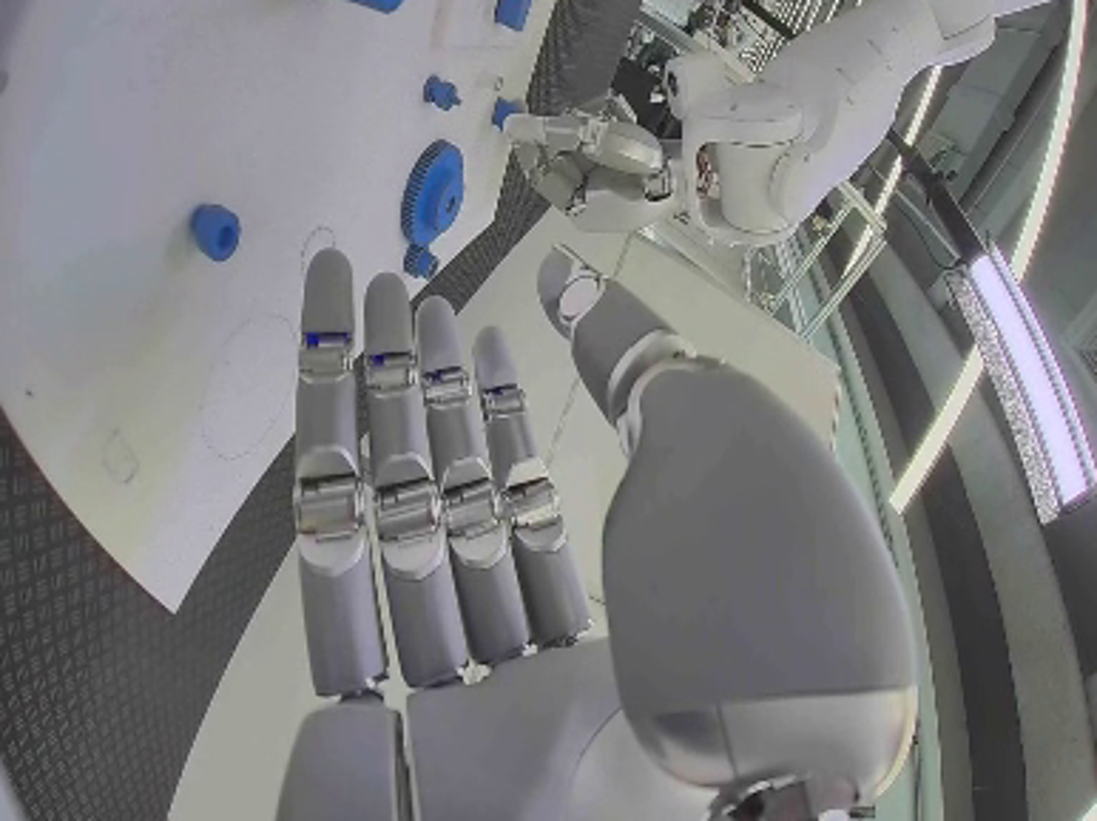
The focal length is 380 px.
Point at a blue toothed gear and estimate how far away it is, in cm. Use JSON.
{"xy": [433, 197], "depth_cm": 22.6}
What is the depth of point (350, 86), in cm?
12.3
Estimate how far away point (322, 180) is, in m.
0.136
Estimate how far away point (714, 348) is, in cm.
121.2
